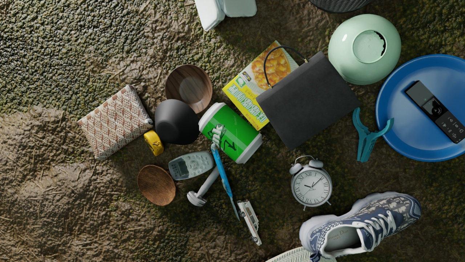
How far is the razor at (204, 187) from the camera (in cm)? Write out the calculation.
Opposite edges: (189, 201), (219, 173)
Actual span parallel to the image plane ≈ 10.0 cm
Span in the image = √((219 - 189)² + (201 - 173)²) = 41 px
Focal length ≈ 330 px
Depth = focal length · actual span / span in the image = 330 · 10.0 / 41 = 80.5 cm
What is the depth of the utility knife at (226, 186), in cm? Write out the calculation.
Opposite edges: (213, 142), (238, 220)
Actual span parallel to the image plane ≈ 19.4 cm
Span in the image = √((238 - 213)² + (220 - 142)²) = 82 px
Depth = focal length · actual span / span in the image = 330 · 19.4 / 82 = 78.1 cm
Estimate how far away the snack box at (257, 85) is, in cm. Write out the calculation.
Opposite edges: (239, 110), (294, 61)
Actual span parallel to the image plane ≈ 17.2 cm
Span in the image = √((294 - 239)² + (110 - 61)²) = 74 px
Depth = focal length · actual span / span in the image = 330 · 17.2 / 74 = 76.7 cm
